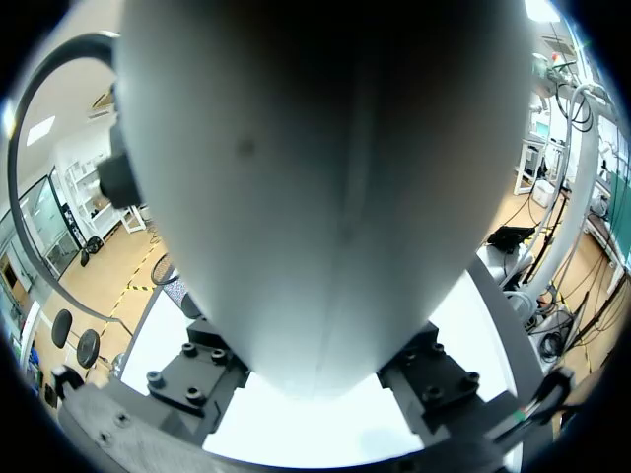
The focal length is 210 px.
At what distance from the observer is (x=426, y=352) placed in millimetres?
63

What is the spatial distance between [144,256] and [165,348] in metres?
2.491

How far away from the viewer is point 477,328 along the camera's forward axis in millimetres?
192

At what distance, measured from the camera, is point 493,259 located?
744 millimetres

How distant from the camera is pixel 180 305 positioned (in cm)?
27.4

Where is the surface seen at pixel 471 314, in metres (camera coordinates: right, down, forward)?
(0.218, 0.119, 0.212)

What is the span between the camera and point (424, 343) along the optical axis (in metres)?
0.066

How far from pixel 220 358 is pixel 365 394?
0.191 metres

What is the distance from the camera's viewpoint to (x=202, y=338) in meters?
0.069

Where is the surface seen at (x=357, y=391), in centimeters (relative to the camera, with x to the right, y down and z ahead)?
(4.7, 17.8, 17.4)

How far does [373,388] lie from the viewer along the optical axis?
17.3 centimetres

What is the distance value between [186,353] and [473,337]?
299 mm

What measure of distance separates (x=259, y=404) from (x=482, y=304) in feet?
1.067

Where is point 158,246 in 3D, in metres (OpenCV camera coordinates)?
(-1.915, 0.212, 2.028)

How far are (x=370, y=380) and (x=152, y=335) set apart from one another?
361 mm

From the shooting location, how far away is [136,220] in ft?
8.744

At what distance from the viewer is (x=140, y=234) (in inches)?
98.15
